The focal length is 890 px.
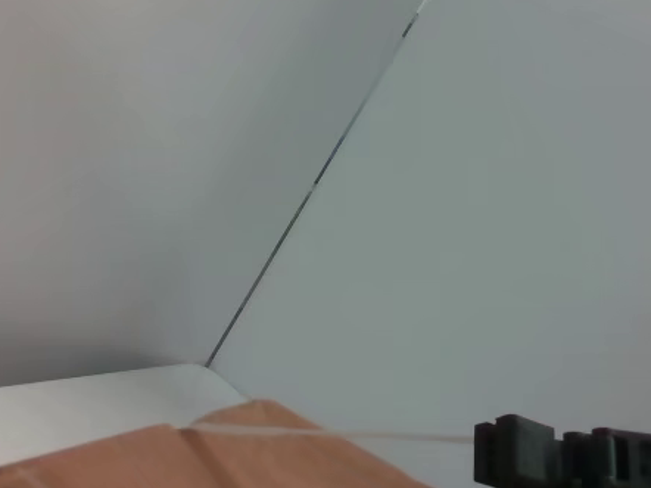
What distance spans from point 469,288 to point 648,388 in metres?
0.161

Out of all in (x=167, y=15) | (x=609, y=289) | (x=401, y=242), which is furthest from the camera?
(x=401, y=242)

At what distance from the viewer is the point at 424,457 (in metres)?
0.796

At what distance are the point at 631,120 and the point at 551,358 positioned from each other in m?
0.201

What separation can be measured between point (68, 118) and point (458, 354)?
380 millimetres

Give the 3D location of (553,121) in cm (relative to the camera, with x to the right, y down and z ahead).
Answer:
(18.8, -10.1, 75.1)

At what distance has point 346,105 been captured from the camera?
0.820m

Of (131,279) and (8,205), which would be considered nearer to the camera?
(8,205)

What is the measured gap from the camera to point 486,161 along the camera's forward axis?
77.6 cm

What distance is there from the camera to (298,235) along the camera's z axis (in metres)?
0.860

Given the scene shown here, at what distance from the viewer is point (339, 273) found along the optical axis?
0.840 metres

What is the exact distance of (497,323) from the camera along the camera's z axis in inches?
30.23

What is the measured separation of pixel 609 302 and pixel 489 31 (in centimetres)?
24.9

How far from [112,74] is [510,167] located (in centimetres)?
33.8

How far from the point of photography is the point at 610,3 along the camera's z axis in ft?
2.401

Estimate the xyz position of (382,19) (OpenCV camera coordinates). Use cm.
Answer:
(5.0, -19.7, 78.9)

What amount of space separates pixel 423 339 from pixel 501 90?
0.226m

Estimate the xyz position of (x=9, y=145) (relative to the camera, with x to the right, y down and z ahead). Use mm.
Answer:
(-224, -70, 631)

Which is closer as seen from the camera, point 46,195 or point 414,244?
point 46,195

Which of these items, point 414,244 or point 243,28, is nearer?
point 243,28

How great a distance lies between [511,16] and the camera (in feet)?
2.523

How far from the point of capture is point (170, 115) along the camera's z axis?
0.706m

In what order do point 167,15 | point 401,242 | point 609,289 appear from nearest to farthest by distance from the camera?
point 167,15, point 609,289, point 401,242
